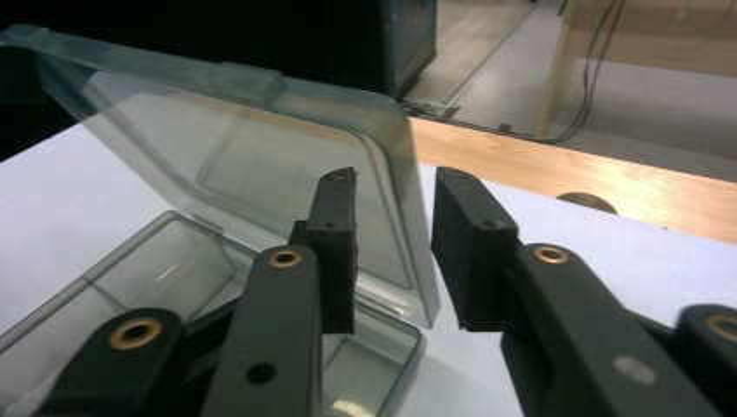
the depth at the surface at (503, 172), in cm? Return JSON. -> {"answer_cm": 35.4}
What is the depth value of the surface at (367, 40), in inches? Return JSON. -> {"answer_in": 54.3}
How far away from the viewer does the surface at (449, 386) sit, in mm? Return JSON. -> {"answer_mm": 200}
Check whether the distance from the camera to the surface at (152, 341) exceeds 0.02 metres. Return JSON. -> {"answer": true}
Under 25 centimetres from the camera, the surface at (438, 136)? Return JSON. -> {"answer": false}
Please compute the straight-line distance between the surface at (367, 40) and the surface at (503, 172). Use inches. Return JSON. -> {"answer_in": 46.7}
